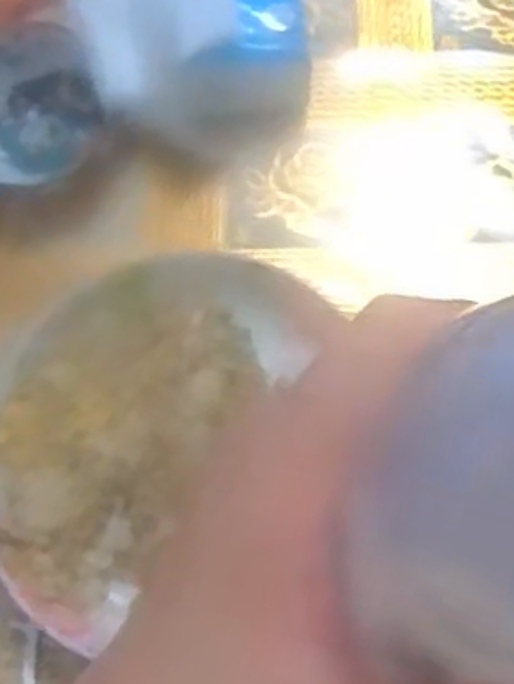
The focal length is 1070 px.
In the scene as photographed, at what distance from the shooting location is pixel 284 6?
561mm

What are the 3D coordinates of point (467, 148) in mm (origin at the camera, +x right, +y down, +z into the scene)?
(119, -110, 596)

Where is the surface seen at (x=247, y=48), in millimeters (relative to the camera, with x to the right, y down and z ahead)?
(-5, -153, 548)

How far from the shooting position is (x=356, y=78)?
61.7cm

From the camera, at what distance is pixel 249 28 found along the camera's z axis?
546mm

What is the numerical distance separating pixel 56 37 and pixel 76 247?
121mm

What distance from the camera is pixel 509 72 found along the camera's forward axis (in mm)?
616

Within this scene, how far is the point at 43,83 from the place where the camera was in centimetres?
59.6

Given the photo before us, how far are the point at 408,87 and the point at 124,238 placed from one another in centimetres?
18.8

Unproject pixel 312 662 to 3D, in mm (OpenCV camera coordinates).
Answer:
(10, 58, 203)

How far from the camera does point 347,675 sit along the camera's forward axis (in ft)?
0.650

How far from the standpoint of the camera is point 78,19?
0.548 metres

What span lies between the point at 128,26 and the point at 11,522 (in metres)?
0.251

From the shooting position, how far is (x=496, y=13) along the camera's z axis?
0.630 meters

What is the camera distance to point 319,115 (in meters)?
0.606
